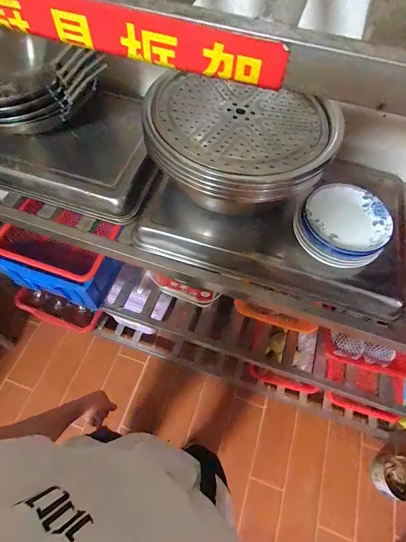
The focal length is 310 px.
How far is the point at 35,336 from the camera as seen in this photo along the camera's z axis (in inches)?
53.22

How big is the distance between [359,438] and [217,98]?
4.711 ft

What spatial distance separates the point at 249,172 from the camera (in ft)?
1.645

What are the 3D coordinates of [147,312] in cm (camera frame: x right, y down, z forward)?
(-19.3, 14.1, 105.2)

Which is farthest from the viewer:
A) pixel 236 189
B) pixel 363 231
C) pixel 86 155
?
pixel 86 155

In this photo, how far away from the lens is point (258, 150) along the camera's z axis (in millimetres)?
529

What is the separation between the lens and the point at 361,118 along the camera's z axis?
69.0cm

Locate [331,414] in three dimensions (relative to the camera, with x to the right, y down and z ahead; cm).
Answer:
(53.0, 58.8, 129.1)

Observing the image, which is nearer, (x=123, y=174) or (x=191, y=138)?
(x=191, y=138)

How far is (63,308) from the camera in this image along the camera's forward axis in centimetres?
129.2

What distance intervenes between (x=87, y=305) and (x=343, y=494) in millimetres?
1280

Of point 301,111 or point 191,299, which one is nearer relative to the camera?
point 301,111

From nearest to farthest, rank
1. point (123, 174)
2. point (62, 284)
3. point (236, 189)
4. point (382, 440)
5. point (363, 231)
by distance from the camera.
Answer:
point (236, 189) < point (363, 231) < point (123, 174) < point (62, 284) < point (382, 440)

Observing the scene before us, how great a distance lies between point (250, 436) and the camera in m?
1.289

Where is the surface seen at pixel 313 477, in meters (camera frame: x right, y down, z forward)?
(0.458, 0.857, 1.302)

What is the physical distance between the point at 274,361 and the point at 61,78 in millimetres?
1163

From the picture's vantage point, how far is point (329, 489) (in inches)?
51.93

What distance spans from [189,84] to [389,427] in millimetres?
1394

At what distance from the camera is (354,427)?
136.0 cm

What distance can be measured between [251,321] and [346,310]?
728 millimetres

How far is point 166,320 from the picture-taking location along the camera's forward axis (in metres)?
1.191

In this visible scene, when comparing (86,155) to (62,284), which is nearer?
(86,155)

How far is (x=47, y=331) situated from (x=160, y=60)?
1.322 m
